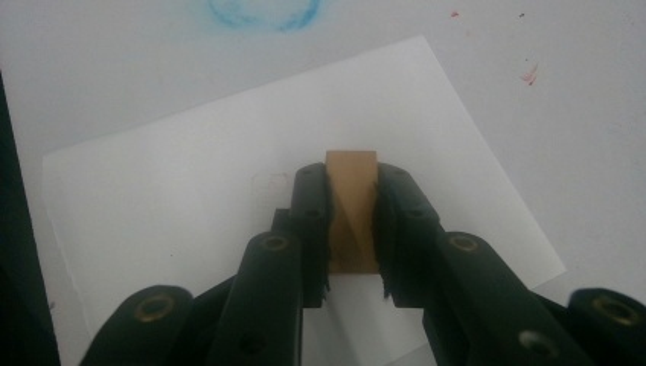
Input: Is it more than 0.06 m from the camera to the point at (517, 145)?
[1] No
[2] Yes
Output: 2
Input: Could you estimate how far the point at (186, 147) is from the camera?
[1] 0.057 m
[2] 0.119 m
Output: 2
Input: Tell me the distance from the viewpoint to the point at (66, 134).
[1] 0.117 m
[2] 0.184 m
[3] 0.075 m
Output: 1
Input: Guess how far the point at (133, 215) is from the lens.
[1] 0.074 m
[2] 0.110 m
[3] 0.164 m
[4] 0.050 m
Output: 2
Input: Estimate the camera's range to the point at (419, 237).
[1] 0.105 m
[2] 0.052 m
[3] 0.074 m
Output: 3
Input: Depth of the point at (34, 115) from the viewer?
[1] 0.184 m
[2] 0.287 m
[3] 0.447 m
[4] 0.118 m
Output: 4
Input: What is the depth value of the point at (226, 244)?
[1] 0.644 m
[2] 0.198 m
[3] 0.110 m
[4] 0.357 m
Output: 3
